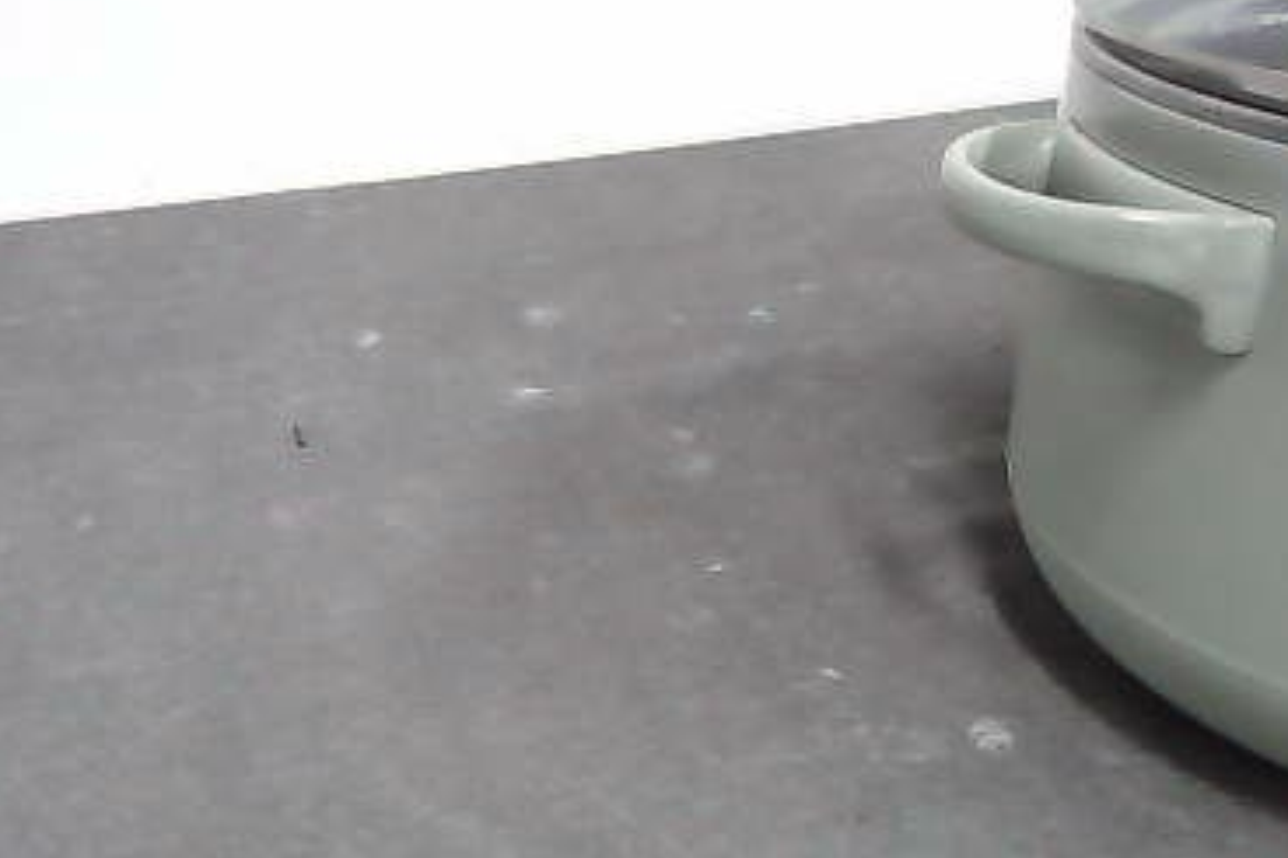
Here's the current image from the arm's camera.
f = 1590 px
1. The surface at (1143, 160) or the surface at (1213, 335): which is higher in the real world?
the surface at (1143, 160)
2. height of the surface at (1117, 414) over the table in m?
0.072 m
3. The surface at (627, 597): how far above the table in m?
0.000 m
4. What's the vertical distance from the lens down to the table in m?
0.210 m
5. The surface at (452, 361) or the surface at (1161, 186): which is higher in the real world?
the surface at (1161, 186)
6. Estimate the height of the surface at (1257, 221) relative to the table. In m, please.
0.119 m
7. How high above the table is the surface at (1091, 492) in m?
0.051 m
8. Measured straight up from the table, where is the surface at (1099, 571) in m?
0.036 m
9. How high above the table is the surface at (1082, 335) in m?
0.084 m
